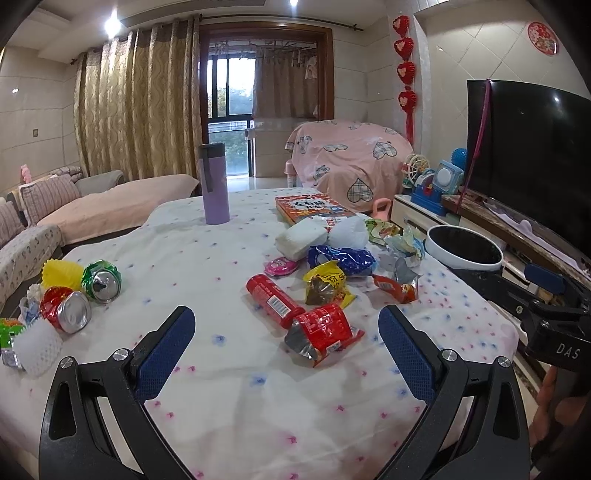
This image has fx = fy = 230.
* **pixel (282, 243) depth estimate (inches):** 15
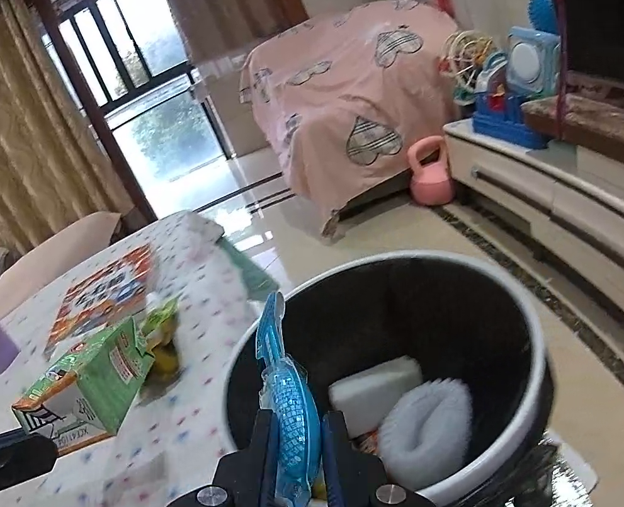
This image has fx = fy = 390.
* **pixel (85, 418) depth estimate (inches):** 5
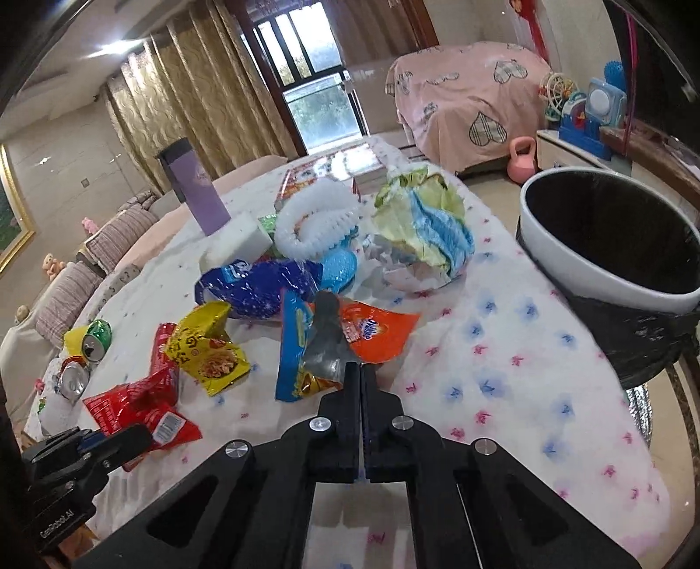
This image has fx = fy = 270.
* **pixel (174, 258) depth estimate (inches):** 17
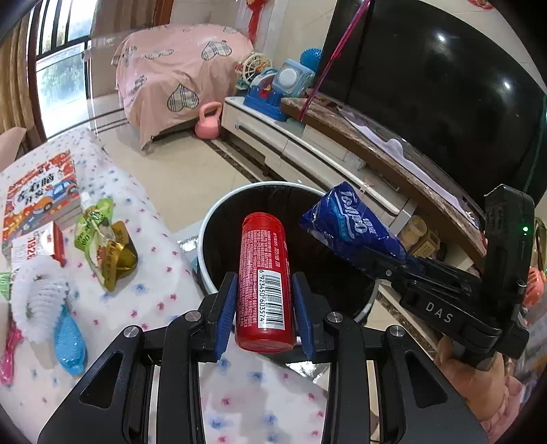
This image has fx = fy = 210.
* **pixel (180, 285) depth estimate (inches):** 7
